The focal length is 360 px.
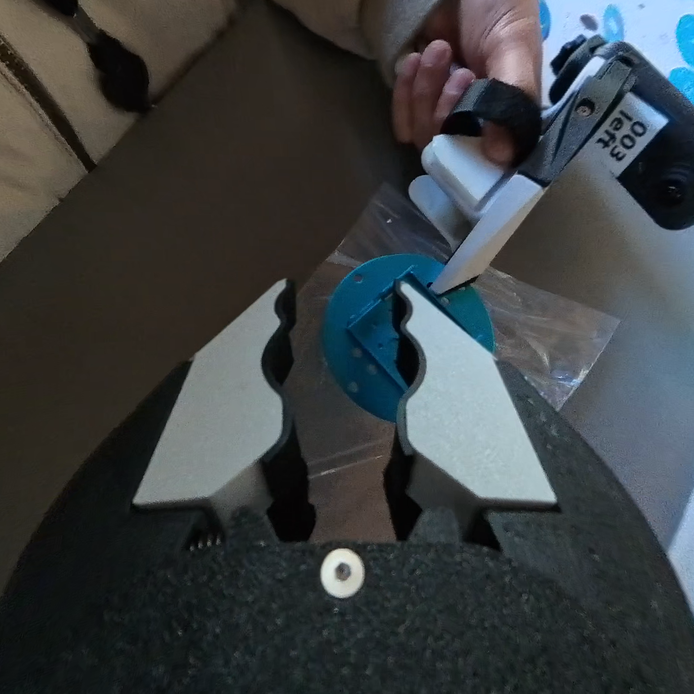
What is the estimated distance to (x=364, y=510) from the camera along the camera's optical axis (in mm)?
222

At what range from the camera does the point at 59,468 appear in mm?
206

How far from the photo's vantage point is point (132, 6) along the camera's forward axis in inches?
7.09

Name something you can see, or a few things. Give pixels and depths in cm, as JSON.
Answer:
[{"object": "blue disc", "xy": [365, 326], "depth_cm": 16.2}, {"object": "plastic bag", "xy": [539, 326], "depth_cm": 24.0}]

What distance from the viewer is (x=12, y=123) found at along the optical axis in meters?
0.163

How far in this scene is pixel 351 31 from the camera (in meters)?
0.225

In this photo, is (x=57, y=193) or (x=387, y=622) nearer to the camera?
(x=387, y=622)

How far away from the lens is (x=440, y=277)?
16.5cm

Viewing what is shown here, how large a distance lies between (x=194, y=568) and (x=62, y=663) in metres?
0.015

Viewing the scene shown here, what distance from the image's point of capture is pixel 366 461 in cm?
22.4

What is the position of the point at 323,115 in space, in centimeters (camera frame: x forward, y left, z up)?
(24.2, 1.6, 16.1)

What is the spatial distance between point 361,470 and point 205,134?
0.781 feet

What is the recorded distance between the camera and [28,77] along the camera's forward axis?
0.518 ft

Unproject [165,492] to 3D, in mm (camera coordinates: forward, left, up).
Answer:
(66, 32, -25)

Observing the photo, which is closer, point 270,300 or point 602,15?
point 270,300

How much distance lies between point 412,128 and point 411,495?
0.216 metres

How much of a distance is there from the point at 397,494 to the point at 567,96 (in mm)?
228
